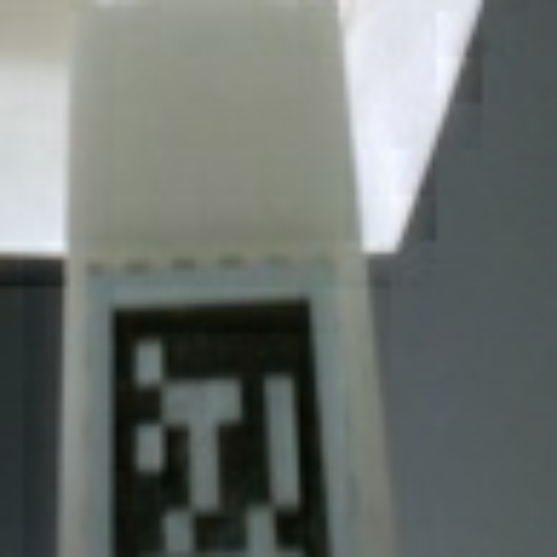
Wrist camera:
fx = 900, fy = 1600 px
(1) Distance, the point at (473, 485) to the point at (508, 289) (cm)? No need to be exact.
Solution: 5
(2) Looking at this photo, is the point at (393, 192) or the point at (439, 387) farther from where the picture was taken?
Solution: point at (439, 387)
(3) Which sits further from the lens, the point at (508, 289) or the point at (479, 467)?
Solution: point at (479, 467)
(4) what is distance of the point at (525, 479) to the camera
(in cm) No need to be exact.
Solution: 28
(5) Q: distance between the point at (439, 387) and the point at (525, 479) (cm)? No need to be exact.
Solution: 5
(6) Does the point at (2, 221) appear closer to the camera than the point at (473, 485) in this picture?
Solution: Yes.
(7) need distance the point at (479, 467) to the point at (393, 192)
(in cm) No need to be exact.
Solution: 12
